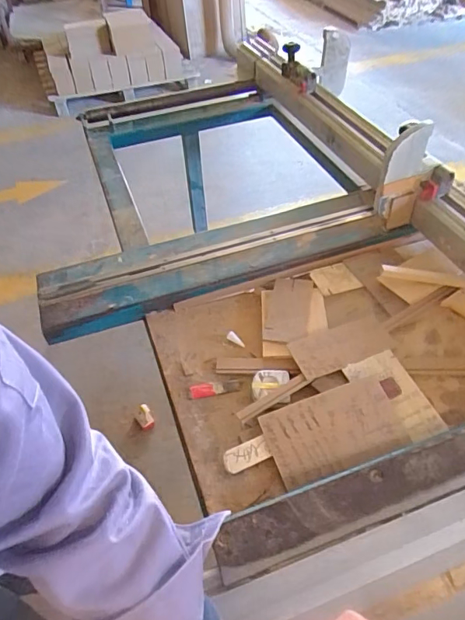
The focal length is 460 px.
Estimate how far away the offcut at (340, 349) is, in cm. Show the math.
Edge pixels: (296, 364), (385, 328)
Actual size parallel to the image plane ≈ 14.6 cm
Apparent size = √((385 − 296)² + (364 − 328)²) = 96 px
Distance from the camera = focal length × actual size ÷ apparent size = 460 × 14.6 ÷ 96 = 70.0 cm
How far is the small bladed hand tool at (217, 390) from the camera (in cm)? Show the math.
Edge pixels: (188, 394), (239, 383)
Actual size parallel to the image plane ≈ 7.6 cm
Apparent size = √((239 − 188)² + (394 − 383)²) = 52 px
Distance from the camera = focal length × actual size ÷ apparent size = 460 × 7.6 ÷ 52 = 67.2 cm
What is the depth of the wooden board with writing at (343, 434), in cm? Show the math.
Edge pixels: (271, 455), (395, 407)
Actual size parallel to the image plane ≈ 17.4 cm
Apparent size = √((395 − 271)² + (455 − 407)²) = 133 px
Distance from the camera = focal length × actual size ÷ apparent size = 460 × 17.4 ÷ 133 = 60.2 cm
